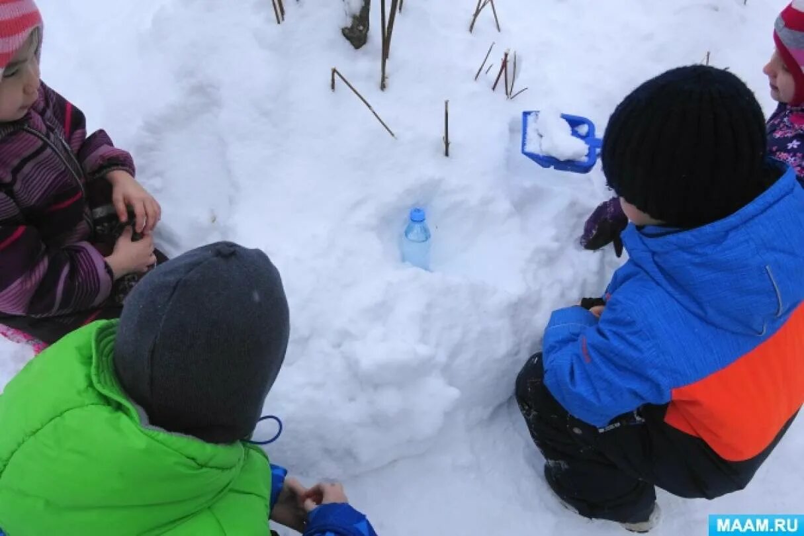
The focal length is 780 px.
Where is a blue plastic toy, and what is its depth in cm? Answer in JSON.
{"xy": [576, 134], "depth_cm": 154.7}
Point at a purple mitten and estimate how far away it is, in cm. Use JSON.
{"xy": [605, 227], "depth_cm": 142.0}
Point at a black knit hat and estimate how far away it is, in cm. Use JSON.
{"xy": [204, 341], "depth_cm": 88.9}
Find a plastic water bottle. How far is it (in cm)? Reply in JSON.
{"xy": [416, 240], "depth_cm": 141.7}
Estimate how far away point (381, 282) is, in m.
1.35
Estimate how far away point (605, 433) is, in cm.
118.8
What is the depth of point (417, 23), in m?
1.63
